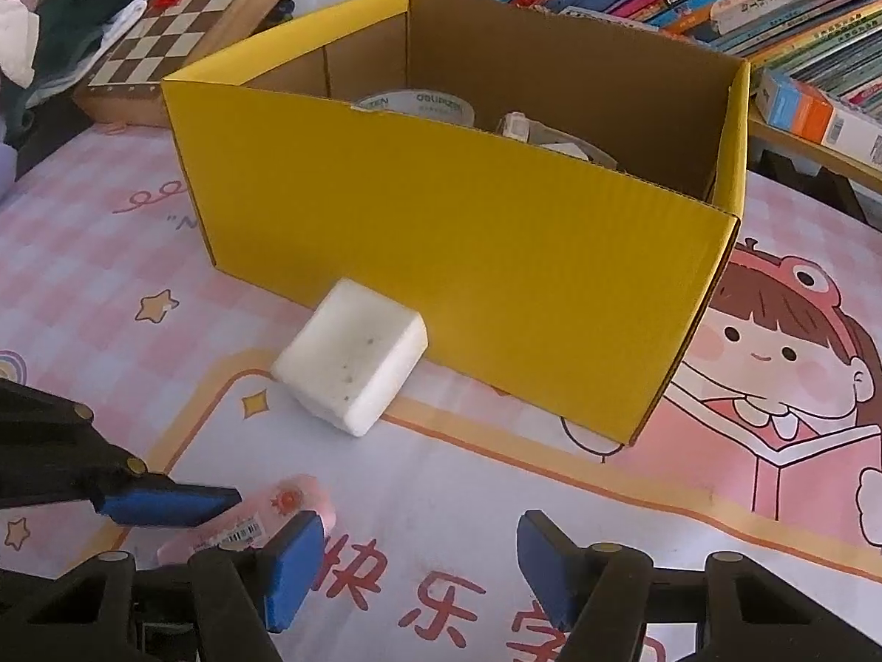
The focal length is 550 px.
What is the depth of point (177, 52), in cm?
38.7
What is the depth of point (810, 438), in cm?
22.2
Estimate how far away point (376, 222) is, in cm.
20.2
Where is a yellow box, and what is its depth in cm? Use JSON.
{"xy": [560, 280], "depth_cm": 17.8}
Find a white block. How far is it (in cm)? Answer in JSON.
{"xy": [359, 348], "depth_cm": 21.2}
